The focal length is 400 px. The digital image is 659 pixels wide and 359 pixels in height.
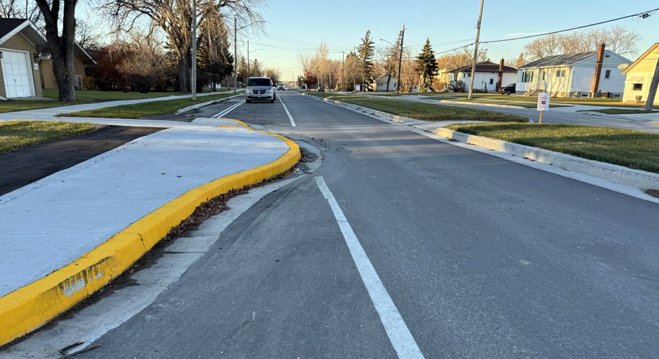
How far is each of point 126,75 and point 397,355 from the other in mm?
47002

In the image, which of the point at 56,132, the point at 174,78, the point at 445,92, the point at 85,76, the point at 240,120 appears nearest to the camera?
the point at 56,132

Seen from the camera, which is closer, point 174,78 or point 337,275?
point 337,275

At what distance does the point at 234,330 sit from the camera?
272 cm

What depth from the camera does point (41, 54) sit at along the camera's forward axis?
29.9 metres

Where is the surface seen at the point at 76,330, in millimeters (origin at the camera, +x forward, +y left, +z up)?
(2705, 1707, -1015)

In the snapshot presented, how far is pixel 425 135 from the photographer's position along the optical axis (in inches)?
543

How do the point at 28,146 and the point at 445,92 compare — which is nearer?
the point at 28,146

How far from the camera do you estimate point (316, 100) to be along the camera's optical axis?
43031 millimetres

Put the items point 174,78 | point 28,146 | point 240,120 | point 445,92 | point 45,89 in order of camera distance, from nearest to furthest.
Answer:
point 28,146 < point 240,120 < point 45,89 < point 174,78 < point 445,92

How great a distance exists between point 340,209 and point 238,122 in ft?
37.8

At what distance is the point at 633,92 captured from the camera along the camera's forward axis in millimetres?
39594

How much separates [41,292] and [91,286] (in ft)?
1.30

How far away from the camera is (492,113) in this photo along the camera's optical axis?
2027cm

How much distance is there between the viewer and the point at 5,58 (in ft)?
75.0

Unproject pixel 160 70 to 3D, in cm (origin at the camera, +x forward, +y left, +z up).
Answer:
(4528, 1906, 1231)

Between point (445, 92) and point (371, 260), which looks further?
point (445, 92)

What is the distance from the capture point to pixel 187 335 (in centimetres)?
266

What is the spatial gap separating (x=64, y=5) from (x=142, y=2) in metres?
17.3

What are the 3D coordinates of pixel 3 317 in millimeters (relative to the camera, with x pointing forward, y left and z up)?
(2529, 2054, -868)

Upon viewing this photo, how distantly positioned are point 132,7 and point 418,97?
3488cm

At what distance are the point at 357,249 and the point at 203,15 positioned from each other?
120 feet

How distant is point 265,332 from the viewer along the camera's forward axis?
2.70m
